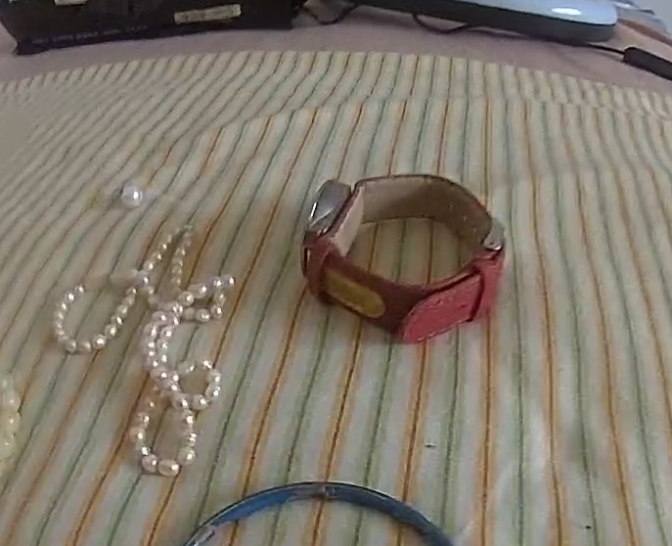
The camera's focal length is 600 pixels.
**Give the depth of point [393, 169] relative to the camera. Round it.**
about 23 centimeters

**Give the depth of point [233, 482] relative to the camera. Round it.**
about 13 centimeters

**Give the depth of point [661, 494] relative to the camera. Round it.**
about 13 centimeters

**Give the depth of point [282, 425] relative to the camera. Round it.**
about 14 centimeters

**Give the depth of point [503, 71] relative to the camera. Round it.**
about 32 centimeters

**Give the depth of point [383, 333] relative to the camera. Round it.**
about 17 centimeters

